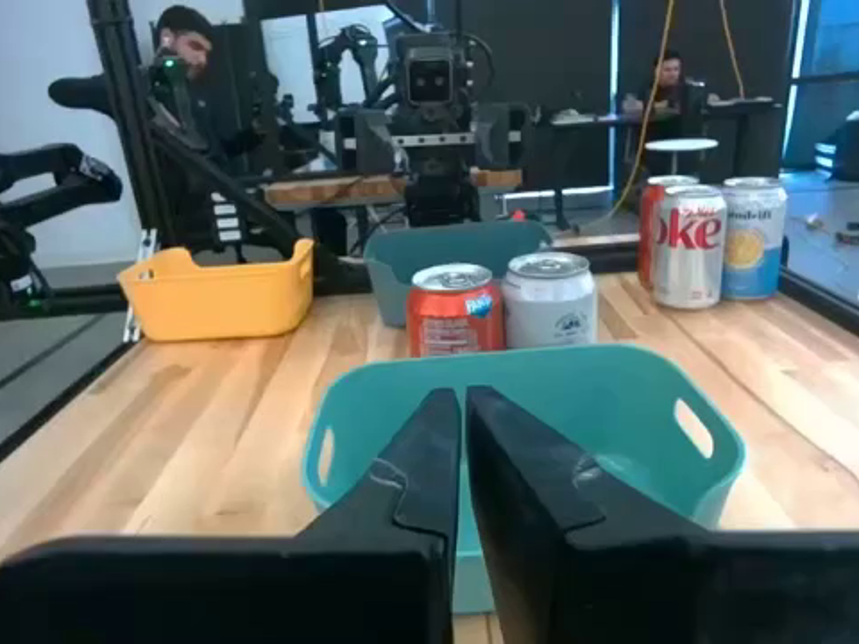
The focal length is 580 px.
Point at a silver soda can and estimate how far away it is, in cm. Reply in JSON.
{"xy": [693, 206], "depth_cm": 57.1}
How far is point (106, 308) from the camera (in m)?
0.752
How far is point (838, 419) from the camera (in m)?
0.412
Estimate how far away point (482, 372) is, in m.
0.358
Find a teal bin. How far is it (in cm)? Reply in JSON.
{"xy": [602, 390], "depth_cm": 36.0}
